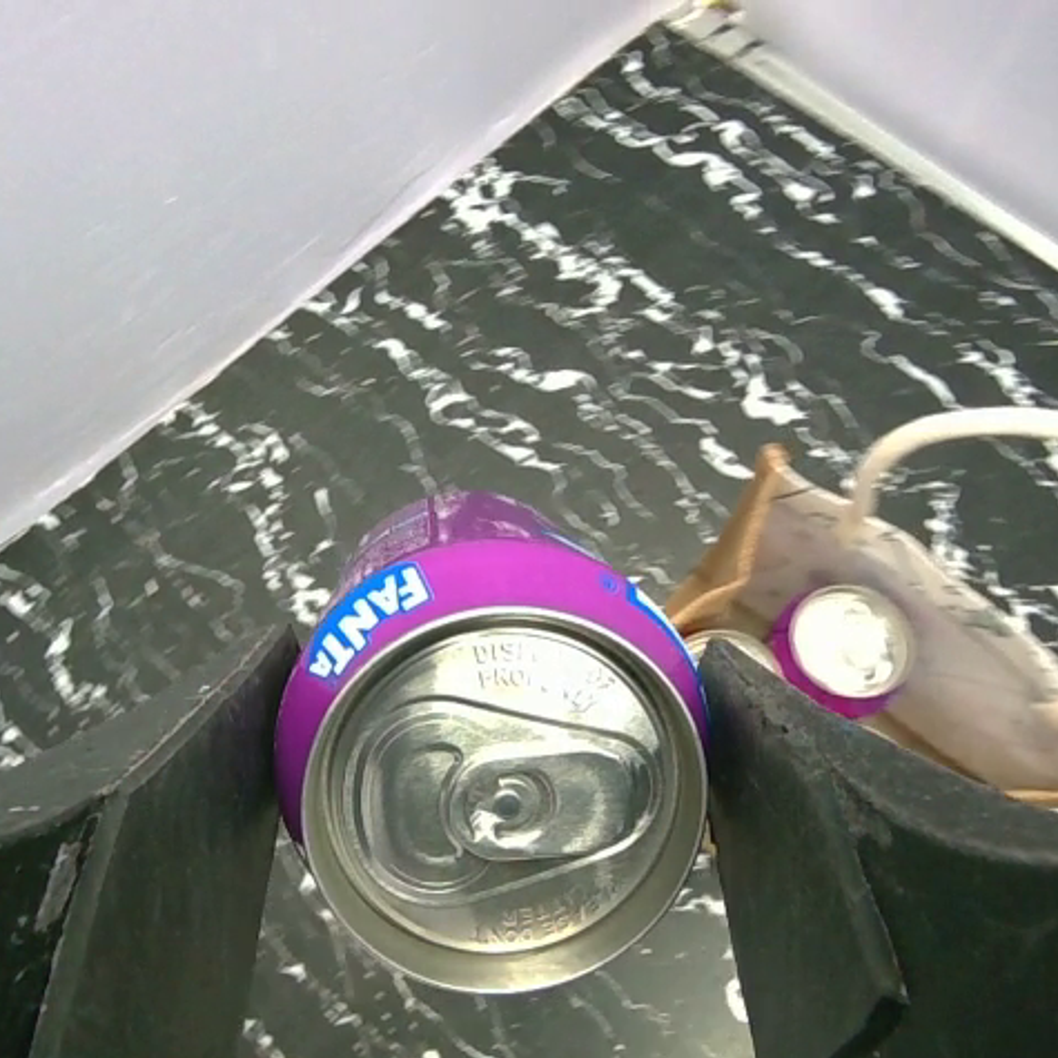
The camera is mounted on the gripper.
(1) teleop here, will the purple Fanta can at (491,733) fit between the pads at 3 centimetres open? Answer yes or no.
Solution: No.
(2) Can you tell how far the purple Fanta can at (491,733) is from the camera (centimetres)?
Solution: Around 11.4 centimetres.
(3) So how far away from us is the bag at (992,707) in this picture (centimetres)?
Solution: That's 41.0 centimetres.
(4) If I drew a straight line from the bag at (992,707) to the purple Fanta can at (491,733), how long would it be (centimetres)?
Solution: I'd say 38.0 centimetres.
